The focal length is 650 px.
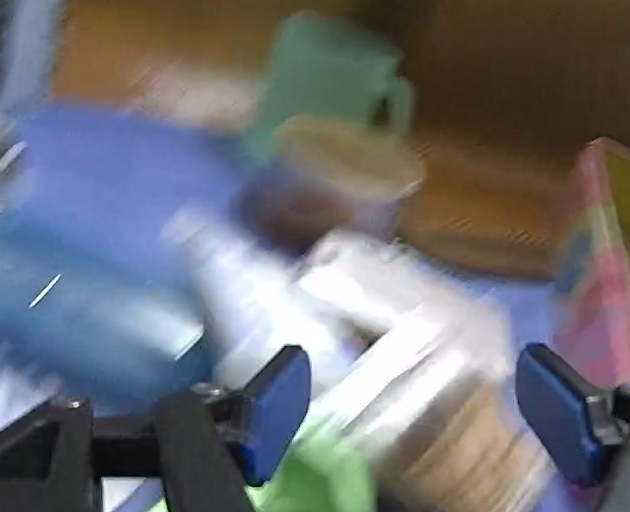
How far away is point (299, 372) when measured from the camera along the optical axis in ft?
0.426

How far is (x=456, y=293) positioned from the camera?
322mm

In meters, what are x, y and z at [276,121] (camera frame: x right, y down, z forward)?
(-0.026, -0.084, 0.398)

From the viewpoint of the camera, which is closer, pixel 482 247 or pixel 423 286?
pixel 423 286

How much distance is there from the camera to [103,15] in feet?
1.388

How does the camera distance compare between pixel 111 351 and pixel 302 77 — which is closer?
pixel 111 351

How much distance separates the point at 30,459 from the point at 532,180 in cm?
49.3

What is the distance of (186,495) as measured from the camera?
0.075m

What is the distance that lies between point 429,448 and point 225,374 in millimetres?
73

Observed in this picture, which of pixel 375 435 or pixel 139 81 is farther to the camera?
pixel 139 81

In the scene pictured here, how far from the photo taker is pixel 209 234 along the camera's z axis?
26.9 centimetres

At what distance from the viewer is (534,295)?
0.383 metres

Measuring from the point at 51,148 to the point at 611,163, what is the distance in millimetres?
400

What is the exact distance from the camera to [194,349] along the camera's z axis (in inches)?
9.38

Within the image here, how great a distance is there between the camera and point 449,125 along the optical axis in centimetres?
49.0

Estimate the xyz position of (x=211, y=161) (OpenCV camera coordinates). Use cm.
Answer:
(-6.5, -5.7, 38.9)

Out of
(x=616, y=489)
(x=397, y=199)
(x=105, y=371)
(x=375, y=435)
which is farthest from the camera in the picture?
(x=397, y=199)

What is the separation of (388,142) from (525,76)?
172 millimetres

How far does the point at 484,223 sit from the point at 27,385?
12.51 inches

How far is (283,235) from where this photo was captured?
0.342 meters

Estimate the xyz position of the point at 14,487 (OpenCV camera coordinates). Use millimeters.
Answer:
(-39, 29, 71)

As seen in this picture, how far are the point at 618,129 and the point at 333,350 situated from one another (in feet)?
1.374

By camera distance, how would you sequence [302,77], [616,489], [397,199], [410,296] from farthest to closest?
[302,77] > [397,199] > [410,296] > [616,489]
